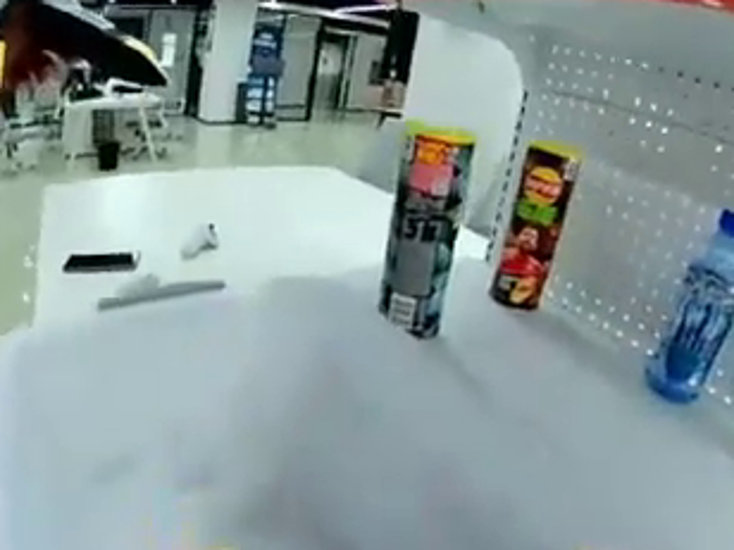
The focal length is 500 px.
The spot at pixel (132,136) appears at a camera distance of 5478 millimetres.
Of the spot at pixel (692,458) and the spot at pixel (461,125), the one farther from the camera is the spot at pixel (461,125).
In this image, the depth of the spot at pixel (456,110) is roughly 3235 millimetres.
The spot at pixel (718,10) appears at a camera distance of 211 millimetres.
The estimated distance from the spot at pixel (132,136) to the spot at pixel (692,458) is 6289 millimetres.
